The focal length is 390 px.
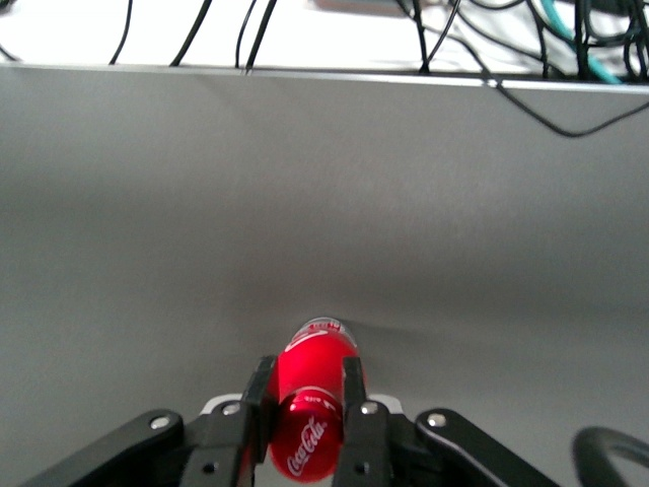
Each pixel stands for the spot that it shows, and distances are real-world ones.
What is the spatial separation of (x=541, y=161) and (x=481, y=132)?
57 millimetres

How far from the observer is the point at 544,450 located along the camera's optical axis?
315 millimetres

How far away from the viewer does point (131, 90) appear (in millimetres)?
320

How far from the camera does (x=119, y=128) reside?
0.319 metres

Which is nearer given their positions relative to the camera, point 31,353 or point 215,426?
point 215,426

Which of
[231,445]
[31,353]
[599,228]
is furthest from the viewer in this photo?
[599,228]

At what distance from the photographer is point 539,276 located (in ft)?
1.061

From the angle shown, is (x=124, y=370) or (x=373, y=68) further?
(x=373, y=68)

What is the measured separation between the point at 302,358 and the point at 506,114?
278 millimetres

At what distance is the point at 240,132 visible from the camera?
0.321m

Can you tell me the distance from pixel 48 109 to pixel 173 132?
0.105 metres

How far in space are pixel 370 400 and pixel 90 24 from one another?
15.26 inches

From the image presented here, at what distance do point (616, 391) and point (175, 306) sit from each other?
36.8cm

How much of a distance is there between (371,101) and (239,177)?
0.412 ft

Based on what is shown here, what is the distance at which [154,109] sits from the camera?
32.0 centimetres

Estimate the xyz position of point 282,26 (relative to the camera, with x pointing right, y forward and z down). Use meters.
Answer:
(-0.040, 0.331, -0.186)

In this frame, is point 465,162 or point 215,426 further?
point 465,162

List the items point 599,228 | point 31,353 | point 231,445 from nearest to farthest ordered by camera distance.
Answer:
point 231,445
point 31,353
point 599,228

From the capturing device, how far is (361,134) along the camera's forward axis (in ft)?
1.062

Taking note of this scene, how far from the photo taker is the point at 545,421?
31.7 centimetres

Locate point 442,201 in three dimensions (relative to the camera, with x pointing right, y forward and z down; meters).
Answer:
(0.094, 0.324, -0.035)

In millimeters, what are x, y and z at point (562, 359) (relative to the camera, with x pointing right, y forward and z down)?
(193, 320, 96)

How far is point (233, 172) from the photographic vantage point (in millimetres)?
319
